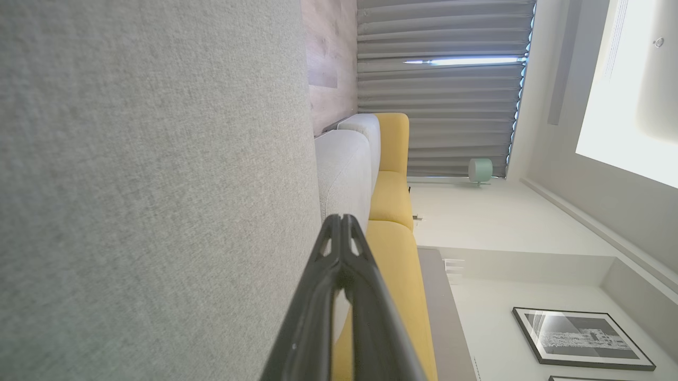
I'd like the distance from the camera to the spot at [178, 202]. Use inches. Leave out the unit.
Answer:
5
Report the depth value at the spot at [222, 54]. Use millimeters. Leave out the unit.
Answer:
157
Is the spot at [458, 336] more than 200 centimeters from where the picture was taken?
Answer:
Nope.
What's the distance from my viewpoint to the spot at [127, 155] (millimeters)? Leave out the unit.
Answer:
103
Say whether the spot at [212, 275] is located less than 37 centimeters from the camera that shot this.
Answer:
Yep.
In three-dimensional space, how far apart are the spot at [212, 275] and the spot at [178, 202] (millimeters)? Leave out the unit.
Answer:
51
